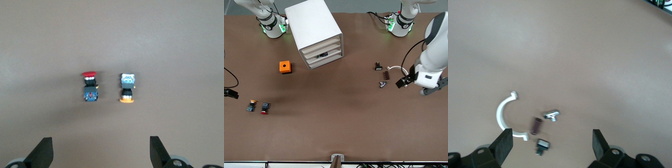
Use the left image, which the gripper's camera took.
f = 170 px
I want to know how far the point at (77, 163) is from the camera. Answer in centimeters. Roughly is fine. around 50 centimeters
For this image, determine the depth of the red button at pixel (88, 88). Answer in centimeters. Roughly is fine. around 44 centimeters
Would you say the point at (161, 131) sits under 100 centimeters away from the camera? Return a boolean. true
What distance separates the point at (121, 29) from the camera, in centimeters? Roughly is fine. around 44 centimeters
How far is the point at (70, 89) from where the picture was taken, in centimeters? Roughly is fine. around 47 centimeters
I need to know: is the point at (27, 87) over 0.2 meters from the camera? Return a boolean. true
